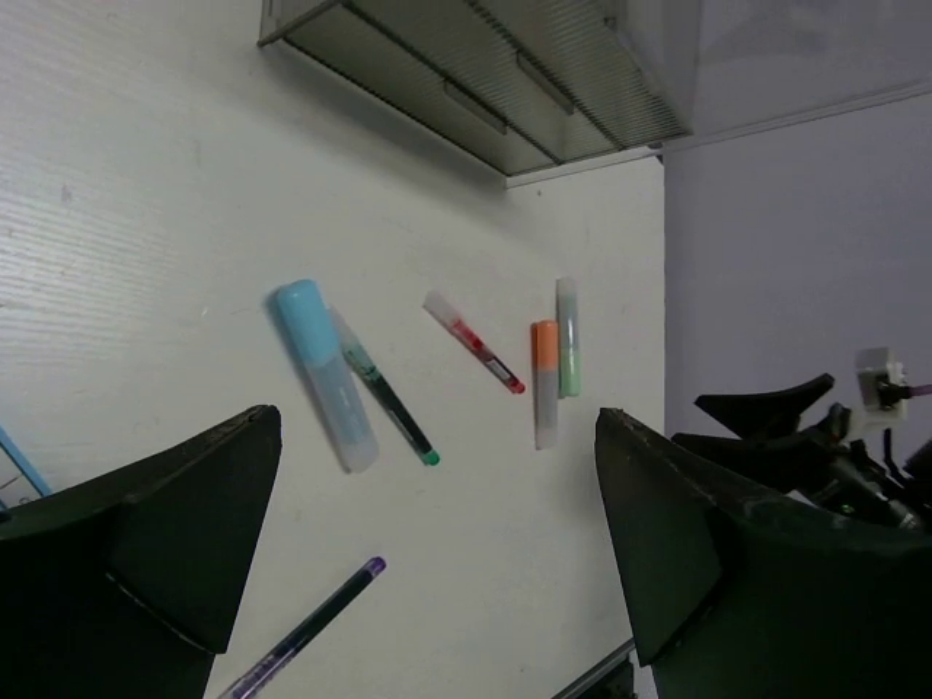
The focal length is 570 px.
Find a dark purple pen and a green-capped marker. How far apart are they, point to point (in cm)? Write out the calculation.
Dark purple pen: at (300, 631), depth ~ 31.1 cm
Green-capped marker: at (568, 338), depth ~ 56.8 cm
Difference in the image plane ~ 25.9 cm
Depth difference = 56.8 - 31.1 = 25.7 cm
Straight-line distance = sqrt(difference in the image plane**2 + depth difference**2) = sqrt(25.9**2 + 25.7**2) = 36.5 cm
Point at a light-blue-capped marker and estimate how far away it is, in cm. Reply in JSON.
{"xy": [325, 373], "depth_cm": 31.7}
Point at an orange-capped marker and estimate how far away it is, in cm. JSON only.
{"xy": [543, 382], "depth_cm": 52.5}
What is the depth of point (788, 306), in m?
0.793
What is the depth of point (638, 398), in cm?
74.9
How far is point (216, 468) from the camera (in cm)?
11.2
